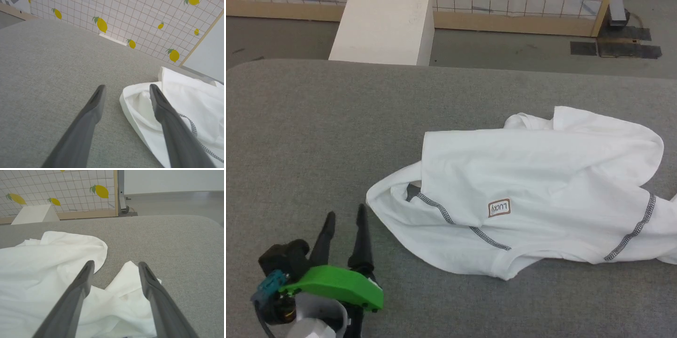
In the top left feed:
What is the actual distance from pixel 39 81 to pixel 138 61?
22.9 cm

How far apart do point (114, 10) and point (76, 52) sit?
643 mm

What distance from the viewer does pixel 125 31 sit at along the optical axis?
821 mm

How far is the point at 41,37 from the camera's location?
282 mm

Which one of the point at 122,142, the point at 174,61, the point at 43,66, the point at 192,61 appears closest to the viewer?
the point at 122,142

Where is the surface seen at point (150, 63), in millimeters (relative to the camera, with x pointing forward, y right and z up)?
(324, 111, 61)

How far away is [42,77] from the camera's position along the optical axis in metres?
0.200

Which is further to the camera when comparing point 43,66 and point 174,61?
point 174,61

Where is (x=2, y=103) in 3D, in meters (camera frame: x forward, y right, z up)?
(0.156, -0.141, -0.025)

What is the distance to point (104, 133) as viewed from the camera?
0.158 meters

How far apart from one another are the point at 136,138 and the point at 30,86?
0.175 metres

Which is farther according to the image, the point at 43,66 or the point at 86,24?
the point at 86,24

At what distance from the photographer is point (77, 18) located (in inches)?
33.57

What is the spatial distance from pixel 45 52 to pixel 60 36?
0.263 ft

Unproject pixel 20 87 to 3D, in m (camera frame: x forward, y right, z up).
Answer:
(0.178, -0.135, -0.005)

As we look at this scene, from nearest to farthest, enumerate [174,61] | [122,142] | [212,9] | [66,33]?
[122,142] < [66,33] < [212,9] < [174,61]

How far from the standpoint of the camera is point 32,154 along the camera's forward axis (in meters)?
0.128

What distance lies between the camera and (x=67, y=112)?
0.166 metres

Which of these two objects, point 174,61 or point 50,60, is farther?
point 174,61

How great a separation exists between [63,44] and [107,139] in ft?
0.777

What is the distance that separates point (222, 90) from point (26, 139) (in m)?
0.375

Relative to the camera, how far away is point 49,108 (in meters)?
0.165

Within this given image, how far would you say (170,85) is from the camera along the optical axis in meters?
0.227
